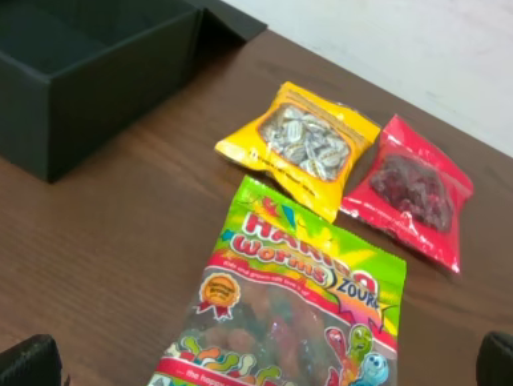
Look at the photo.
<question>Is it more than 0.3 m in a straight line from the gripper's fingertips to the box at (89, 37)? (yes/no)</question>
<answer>yes</answer>
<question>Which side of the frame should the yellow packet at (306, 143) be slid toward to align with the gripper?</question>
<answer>left</answer>
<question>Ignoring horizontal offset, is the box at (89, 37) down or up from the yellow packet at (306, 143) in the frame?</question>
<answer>up</answer>
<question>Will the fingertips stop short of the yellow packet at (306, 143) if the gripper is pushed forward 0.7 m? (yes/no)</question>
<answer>no</answer>
